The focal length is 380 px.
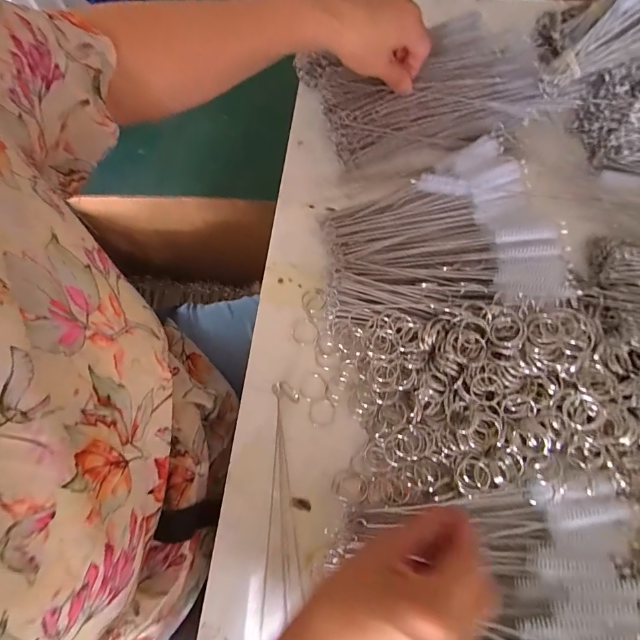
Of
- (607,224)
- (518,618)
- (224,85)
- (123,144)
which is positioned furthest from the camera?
(123,144)

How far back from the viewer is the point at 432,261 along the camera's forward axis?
1.198ft

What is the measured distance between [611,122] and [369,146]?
237 mm

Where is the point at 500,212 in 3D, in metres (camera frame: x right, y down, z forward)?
(0.177, -0.105, 0.388)

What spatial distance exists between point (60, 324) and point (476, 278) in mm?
316

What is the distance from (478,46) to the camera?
442 millimetres

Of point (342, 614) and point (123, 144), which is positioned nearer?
point (342, 614)

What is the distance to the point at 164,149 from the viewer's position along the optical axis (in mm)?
1351

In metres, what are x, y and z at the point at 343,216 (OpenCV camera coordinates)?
(0.024, -0.108, 0.406)

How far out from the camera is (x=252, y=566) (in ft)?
1.033

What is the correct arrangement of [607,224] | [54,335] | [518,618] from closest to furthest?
1. [54,335]
2. [518,618]
3. [607,224]

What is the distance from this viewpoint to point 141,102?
343 millimetres

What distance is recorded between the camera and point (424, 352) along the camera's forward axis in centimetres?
33.6

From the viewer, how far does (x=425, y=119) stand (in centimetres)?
42.1

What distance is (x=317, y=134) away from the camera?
45.3 cm

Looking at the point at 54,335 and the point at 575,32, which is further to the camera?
the point at 575,32

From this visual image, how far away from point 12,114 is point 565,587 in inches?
18.85

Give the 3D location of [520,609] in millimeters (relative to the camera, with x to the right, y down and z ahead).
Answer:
(139, 201, 266)

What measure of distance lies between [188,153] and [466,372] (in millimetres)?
1364

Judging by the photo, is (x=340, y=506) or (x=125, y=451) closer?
(x=125, y=451)

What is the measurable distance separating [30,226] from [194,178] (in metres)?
1.316

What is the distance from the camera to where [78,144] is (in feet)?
0.999

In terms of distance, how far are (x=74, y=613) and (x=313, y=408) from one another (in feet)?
0.702
